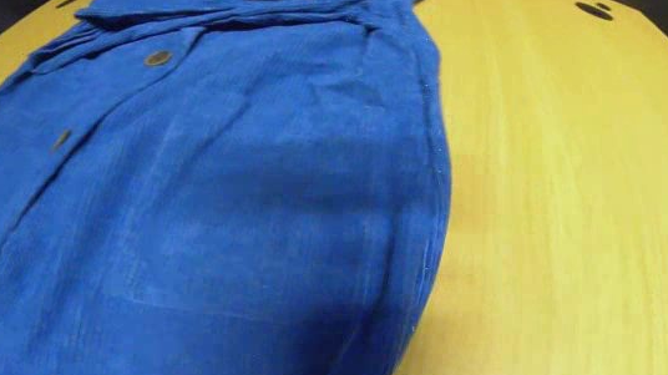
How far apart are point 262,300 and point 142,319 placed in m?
0.05

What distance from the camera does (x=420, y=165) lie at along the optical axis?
19.5cm

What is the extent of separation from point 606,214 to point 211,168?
0.704 feet

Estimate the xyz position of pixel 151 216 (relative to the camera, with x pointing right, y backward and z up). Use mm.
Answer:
(-88, -180, -13)

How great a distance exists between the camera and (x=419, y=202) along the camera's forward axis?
0.584ft

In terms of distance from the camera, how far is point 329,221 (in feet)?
0.58

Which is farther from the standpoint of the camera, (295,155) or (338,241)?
(295,155)

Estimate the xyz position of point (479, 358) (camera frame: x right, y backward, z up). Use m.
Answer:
(0.061, -0.141, -0.075)

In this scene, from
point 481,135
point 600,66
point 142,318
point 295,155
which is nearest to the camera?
point 142,318

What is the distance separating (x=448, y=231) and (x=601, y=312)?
89 millimetres

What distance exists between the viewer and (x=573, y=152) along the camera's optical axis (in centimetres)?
21.8

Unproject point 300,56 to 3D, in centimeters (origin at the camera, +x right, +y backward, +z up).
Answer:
(-2.1, -26.3, 10.4)

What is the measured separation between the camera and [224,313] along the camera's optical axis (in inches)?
5.87

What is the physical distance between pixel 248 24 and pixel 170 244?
0.24m

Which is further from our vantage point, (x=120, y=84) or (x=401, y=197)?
(x=120, y=84)

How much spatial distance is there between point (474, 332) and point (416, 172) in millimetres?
88

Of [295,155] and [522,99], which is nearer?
[295,155]

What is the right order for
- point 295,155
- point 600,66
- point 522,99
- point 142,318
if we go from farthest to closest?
point 600,66, point 522,99, point 295,155, point 142,318

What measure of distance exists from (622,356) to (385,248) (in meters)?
0.13

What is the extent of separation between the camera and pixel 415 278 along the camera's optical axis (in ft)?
0.50

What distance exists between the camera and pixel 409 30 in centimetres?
26.0

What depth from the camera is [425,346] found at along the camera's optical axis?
14.6 cm

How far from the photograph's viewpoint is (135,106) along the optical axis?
0.760ft
